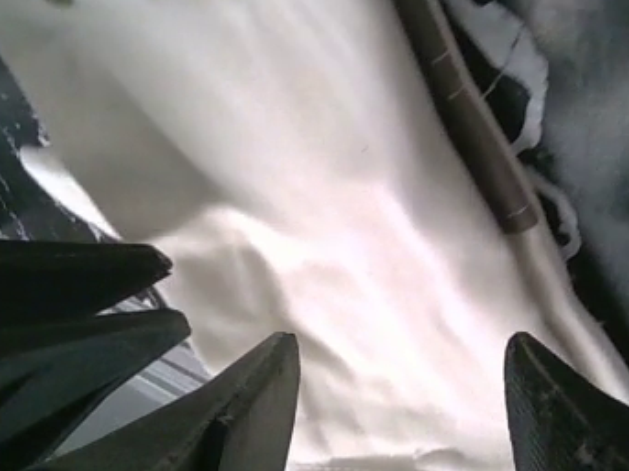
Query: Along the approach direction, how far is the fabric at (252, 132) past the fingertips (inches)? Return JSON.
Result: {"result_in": 2.1}
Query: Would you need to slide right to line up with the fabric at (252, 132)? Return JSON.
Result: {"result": false}
